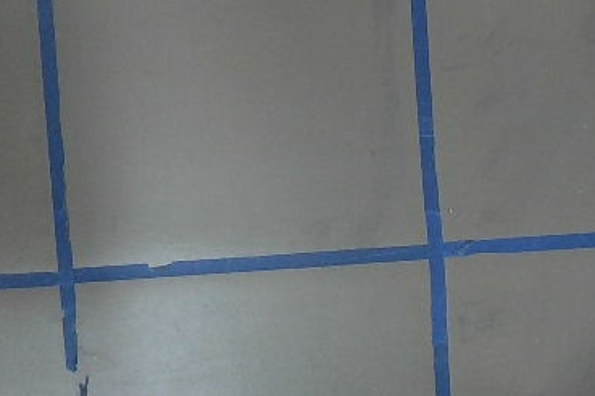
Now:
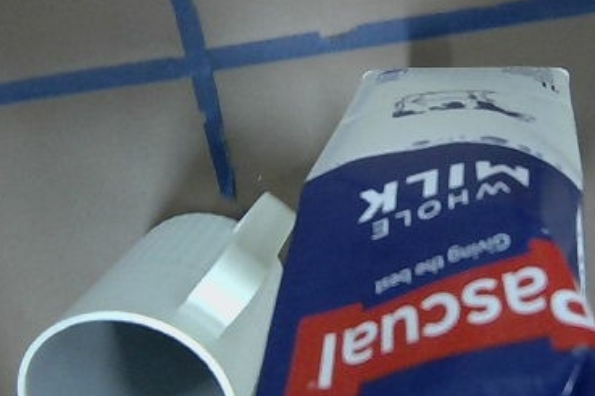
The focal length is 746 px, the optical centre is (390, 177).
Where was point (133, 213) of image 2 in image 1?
[4, 380]
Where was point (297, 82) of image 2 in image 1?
[131, 297]
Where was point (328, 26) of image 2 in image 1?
[154, 263]
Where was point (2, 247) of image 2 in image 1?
out of view
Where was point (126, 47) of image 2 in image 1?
[22, 266]
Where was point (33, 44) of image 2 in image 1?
out of view
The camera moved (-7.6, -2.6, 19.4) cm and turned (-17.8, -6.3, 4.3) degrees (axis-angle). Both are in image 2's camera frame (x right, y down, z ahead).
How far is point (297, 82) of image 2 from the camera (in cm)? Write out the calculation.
In image 1: (131, 297)
Lens distortion: small
Corrected for the turn = (131, 297) rotated by (17.8, 6.3, -4.3) degrees = (222, 79)
Shift in x = 222 - 297 = -75 px
Pixels from centre = 222 - 390 = -168 px
Depth = (focal length * move right - pixels from centre * move ahead) / shift = (746 * (-7.6) - (-168) * 19.4) / (-75) = (-5669.6 - (-3259.2)) / (-75) = -2410.4 / (-75) = 32.1 cm
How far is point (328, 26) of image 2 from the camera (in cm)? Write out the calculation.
In image 1: (154, 263)
Lens distortion: small
Corrected for the turn = (154, 263) rotated by (17.8, 6.3, -4.3) degrees = (239, 44)
Shift in x = 239 - 328 = -89 px
Pixels from centre = 239 - 390 = -151 px
Depth = (focal length * move right - pixels from centre * move ahead) / shift = (746 * (-7.6) - (-151) * 19.4) / (-89) = (-5669.6 - (-2929.4)) / (-89) = -2740.2 / (-89) = 30.8 cm
